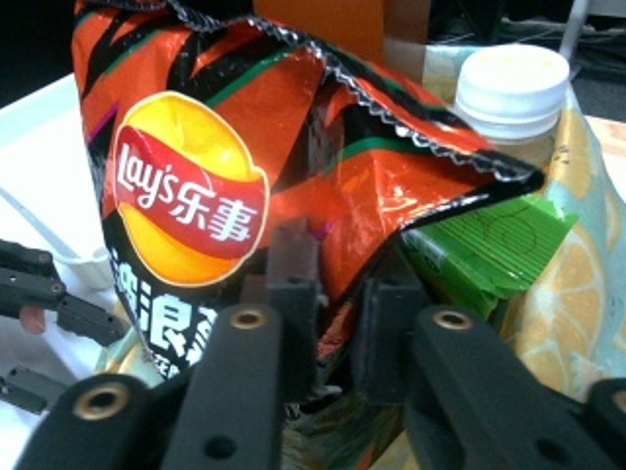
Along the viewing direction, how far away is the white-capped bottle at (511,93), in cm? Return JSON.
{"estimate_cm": 12.6}
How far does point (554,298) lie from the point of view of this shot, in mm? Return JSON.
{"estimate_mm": 130}
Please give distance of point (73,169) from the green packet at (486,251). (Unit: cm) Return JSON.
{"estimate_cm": 42.7}
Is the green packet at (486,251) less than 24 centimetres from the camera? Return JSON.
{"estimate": true}
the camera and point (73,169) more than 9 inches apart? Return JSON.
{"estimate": true}
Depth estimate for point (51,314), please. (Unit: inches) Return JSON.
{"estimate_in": 11.5}
